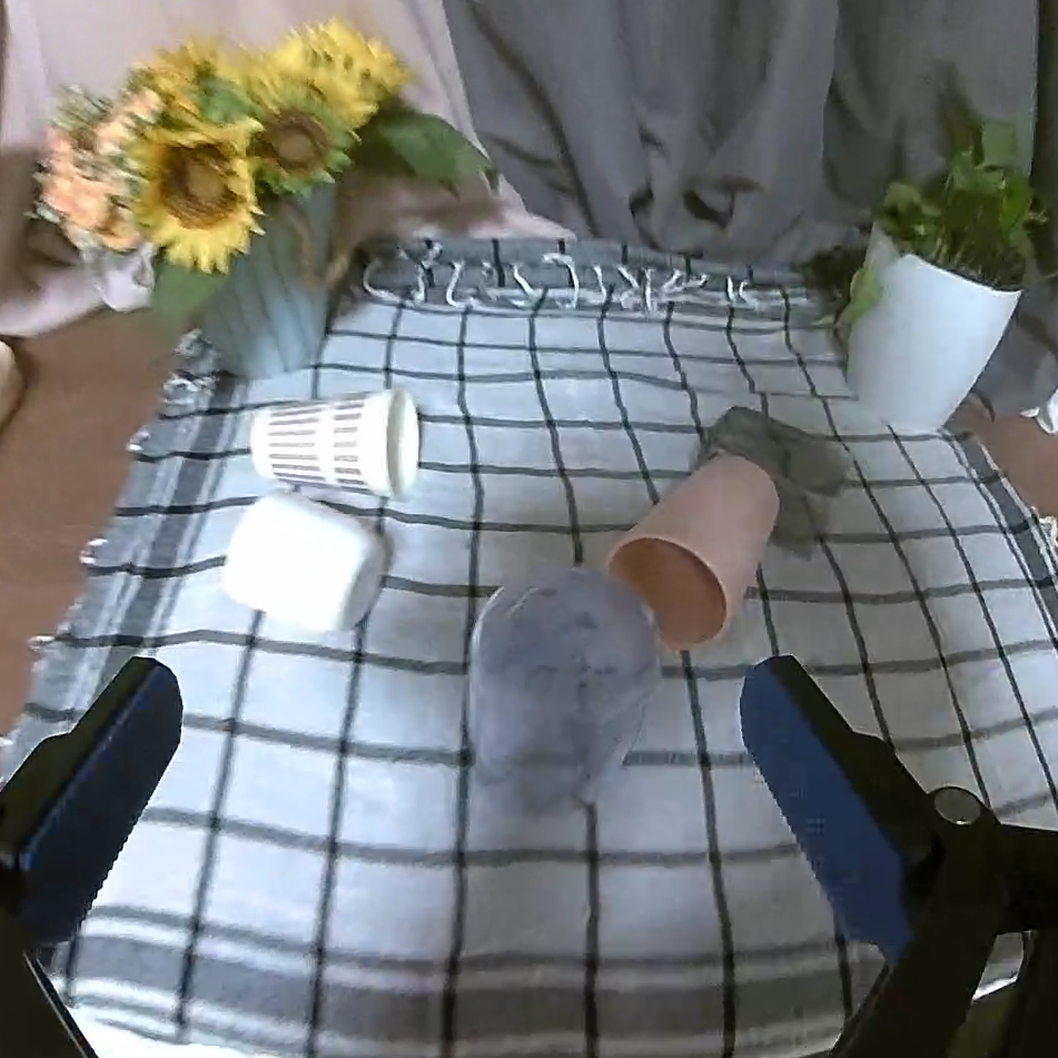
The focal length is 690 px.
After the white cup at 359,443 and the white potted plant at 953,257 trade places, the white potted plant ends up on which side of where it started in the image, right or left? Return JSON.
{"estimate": "left"}
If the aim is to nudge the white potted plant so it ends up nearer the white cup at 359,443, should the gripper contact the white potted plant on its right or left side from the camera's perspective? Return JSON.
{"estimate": "right"}
